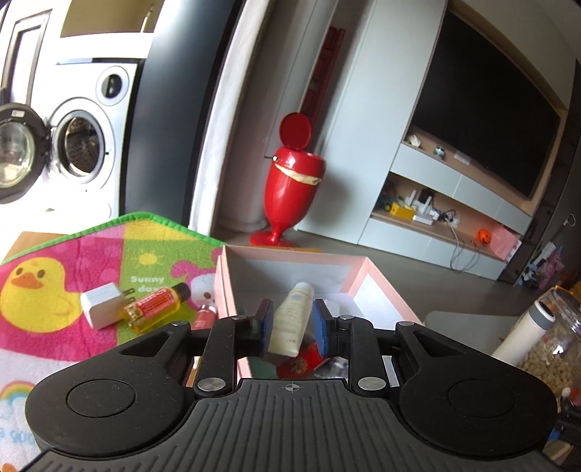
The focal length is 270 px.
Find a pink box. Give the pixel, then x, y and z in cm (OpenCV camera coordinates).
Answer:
(385,287), at (11.9, 6.1, 32.6)

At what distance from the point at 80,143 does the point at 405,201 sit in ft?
7.36

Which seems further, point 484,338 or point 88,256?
point 484,338

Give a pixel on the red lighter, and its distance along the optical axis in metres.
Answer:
(301, 363), 0.232 metres

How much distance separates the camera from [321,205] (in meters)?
1.72

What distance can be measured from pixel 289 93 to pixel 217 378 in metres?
1.39

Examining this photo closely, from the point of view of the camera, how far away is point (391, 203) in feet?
6.30

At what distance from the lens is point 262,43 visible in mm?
1051

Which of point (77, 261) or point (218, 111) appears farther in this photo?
point (218, 111)

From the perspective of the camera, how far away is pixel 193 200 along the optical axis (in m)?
1.18

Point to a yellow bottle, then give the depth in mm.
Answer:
(156,305), 237 mm

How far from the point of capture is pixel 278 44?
1063 millimetres

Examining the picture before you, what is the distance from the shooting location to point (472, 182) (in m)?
1.69

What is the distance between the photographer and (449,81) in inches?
53.69

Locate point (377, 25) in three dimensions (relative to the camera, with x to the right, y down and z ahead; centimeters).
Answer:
(51.0, -125.7, 116.7)

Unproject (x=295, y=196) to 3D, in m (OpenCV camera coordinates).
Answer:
(0.018, -0.189, 1.214)

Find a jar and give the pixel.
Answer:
(552, 349)

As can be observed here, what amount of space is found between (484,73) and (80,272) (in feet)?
7.67

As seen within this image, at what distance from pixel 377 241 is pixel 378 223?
137 millimetres

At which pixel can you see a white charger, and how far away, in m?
(100, 305), 0.203 m

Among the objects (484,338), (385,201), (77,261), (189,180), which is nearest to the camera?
(77,261)

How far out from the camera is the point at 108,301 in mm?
210

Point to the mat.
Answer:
(47,283)
